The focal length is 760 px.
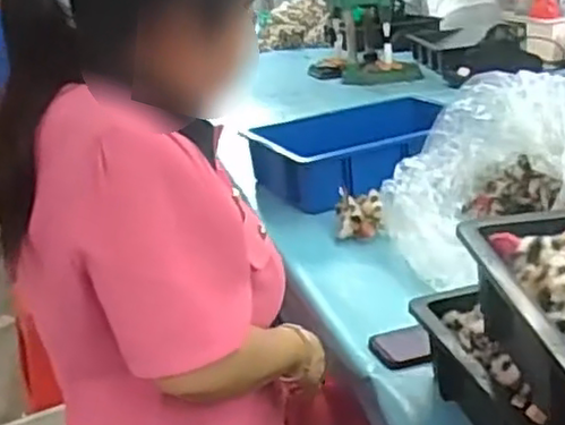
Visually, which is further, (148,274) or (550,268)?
(148,274)

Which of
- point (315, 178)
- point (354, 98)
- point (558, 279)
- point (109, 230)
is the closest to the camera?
point (558, 279)

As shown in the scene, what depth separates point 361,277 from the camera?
115.5cm

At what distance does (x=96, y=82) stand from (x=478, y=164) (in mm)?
752

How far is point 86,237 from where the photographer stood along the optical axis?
2.284 feet

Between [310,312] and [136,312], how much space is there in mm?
389

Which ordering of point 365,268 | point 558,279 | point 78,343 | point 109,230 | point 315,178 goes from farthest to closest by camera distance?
point 315,178 > point 365,268 > point 78,343 > point 109,230 > point 558,279

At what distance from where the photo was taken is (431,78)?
99.95 inches

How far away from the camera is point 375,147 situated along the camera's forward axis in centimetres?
142.4

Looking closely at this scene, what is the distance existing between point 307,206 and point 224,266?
0.701 metres

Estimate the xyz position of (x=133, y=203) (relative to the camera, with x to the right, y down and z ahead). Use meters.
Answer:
(-0.133, -0.008, 0.696)

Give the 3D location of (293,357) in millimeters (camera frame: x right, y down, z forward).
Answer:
(14, 173, 909)

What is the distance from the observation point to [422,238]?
1.163 meters

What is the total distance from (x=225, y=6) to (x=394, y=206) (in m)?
0.491

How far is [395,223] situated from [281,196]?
1.105 ft

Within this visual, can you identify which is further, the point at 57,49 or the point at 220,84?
the point at 220,84

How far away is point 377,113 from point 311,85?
3.202 ft

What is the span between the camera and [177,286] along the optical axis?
734 mm

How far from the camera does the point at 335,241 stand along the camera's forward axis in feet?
4.177

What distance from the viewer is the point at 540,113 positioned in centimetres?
115.5

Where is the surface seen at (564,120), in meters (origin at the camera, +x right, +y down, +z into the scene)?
(0.416, -0.136, 1.089)

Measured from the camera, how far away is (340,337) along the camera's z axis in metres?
1.004

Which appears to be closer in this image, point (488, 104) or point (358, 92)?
point (488, 104)
